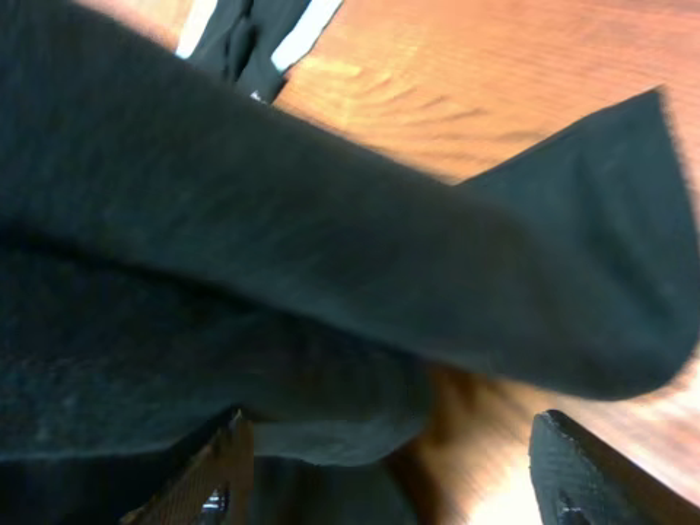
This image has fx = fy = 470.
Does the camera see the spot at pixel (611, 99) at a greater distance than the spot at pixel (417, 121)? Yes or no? No
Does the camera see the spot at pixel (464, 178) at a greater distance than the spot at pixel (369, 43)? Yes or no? No
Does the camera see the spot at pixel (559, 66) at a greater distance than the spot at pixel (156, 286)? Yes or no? Yes
